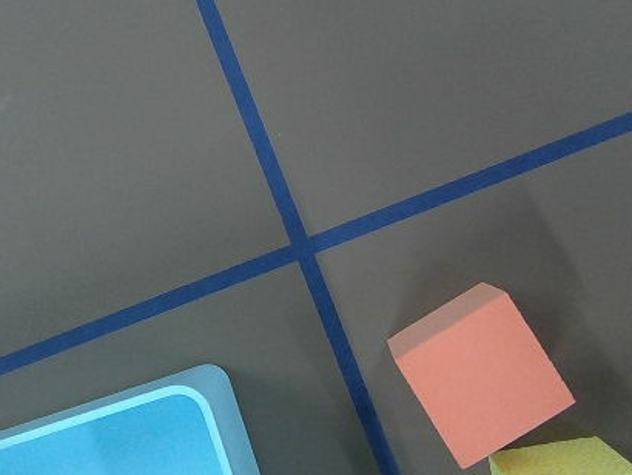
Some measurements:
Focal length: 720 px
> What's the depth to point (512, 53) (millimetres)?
408 mm
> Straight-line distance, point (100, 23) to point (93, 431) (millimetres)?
240 mm
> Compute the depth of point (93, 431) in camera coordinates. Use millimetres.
420 mm
